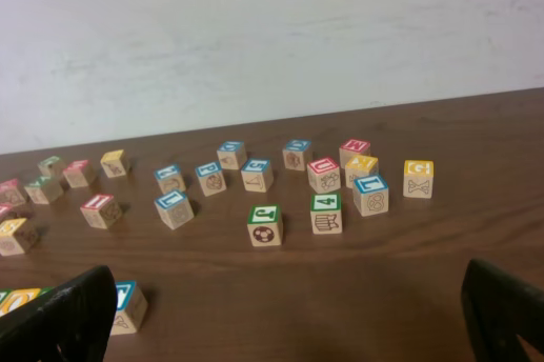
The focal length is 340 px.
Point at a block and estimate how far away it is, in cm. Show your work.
Location: (418, 168)
Edge pixels: (417, 196), (419, 160)
Size in the image = √((419 − 417)² + (196 − 160)²) = 36 px
Real size ≈ 4.1 cm
Depth = focal length × real size ÷ size in the image = 340 × 4.1 ÷ 36 = 38.7 cm
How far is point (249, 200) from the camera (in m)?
0.423
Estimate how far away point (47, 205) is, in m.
0.489
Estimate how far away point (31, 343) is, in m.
0.062
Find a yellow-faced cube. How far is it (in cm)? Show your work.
Location: (14, 237)
Edge pixels: (3, 223), (27, 251)
Size in the image = √((27 − 3)² + (251 − 223)²) = 37 px
Real size ≈ 4.4 cm
Depth = focal length × real size ÷ size in the image = 340 × 4.4 ÷ 37 = 40.4 cm
